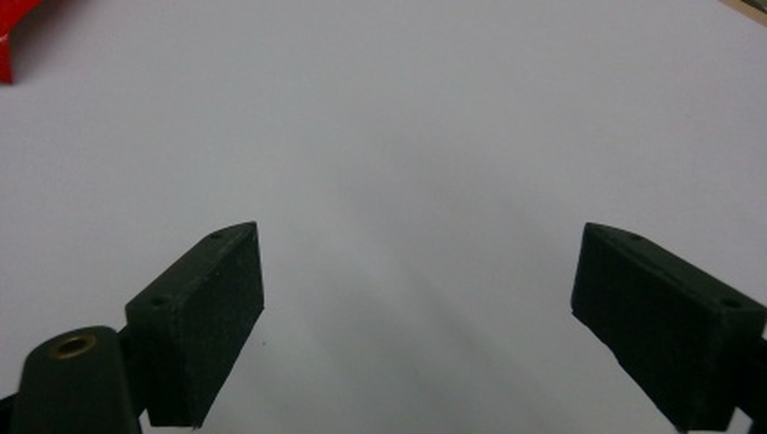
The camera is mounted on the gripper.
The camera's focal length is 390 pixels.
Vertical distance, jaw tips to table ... 3.3 centimetres
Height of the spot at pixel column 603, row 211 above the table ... 0.0 centimetres
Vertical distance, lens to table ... 13.0 centimetres
